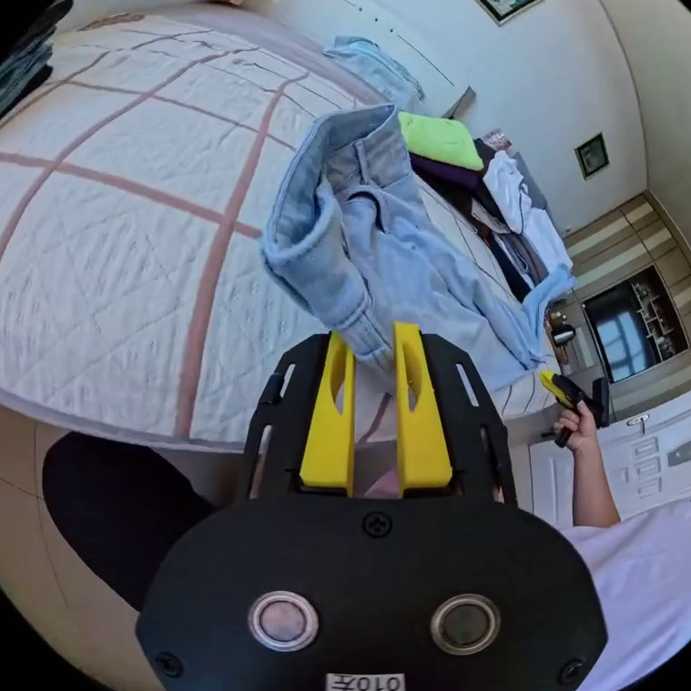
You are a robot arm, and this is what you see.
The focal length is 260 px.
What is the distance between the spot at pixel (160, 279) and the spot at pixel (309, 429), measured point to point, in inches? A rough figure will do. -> 7 in
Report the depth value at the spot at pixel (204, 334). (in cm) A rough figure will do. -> About 18 cm from the camera.
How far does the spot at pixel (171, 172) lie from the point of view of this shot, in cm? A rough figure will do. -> 19 cm, roughly.
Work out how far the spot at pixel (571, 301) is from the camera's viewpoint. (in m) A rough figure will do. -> Approximately 3.27 m.
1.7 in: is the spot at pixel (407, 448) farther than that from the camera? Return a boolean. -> True
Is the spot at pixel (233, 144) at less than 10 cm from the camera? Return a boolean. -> False
